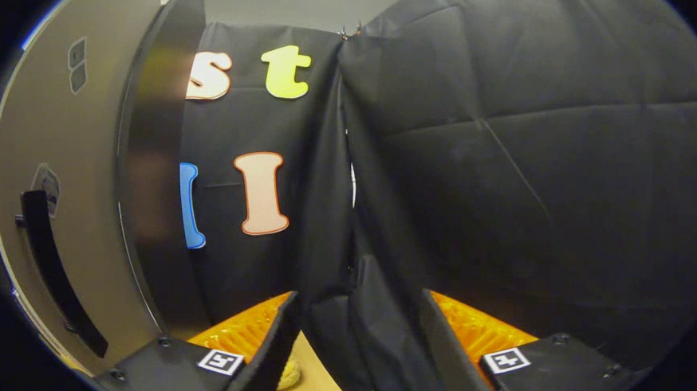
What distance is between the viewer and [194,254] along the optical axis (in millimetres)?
726

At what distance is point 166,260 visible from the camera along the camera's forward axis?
42.4 cm

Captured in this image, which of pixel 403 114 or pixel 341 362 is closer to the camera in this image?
pixel 403 114

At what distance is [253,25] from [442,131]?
91.7cm

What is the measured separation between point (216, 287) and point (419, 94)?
948 mm

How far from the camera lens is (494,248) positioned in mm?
449

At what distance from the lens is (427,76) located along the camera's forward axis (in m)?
0.56

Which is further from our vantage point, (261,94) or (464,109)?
(261,94)

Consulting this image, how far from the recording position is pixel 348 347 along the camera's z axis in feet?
2.91

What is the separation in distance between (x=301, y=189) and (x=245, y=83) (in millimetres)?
501

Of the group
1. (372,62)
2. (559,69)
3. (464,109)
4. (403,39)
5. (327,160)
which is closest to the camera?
(559,69)

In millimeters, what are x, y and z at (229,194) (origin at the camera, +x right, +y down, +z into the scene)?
(-398, -1, 785)

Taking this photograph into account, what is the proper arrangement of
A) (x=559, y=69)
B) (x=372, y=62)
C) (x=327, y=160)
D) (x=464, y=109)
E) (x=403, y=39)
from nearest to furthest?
(x=559, y=69), (x=464, y=109), (x=403, y=39), (x=372, y=62), (x=327, y=160)

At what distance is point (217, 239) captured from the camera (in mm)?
766

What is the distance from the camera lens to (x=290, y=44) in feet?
2.83

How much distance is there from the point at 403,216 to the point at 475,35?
23.20 inches

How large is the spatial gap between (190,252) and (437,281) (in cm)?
77.7

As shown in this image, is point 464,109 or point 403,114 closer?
point 464,109

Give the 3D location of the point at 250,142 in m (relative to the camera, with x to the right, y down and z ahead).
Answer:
(-0.341, -0.205, 0.814)

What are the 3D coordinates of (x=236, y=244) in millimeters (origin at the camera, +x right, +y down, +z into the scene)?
(-384, 190, 798)

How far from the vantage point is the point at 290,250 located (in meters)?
0.90

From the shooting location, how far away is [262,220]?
831 mm

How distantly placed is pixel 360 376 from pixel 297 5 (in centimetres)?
192.7
